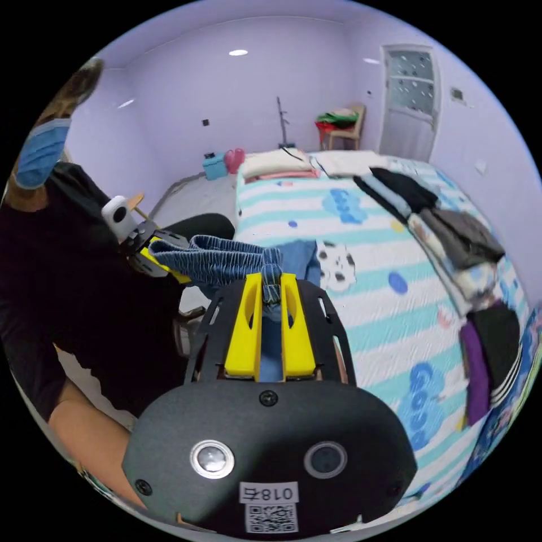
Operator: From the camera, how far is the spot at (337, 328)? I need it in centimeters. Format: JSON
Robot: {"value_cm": 7.5}
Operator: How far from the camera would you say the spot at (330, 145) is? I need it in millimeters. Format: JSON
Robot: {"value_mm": 1572}
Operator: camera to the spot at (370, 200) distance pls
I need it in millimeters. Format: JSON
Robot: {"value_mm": 508}
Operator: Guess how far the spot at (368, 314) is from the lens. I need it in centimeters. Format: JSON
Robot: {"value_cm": 30.3}
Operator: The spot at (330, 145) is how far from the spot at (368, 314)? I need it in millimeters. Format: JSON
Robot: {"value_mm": 2258}
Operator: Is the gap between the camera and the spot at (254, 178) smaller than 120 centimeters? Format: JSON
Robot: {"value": true}
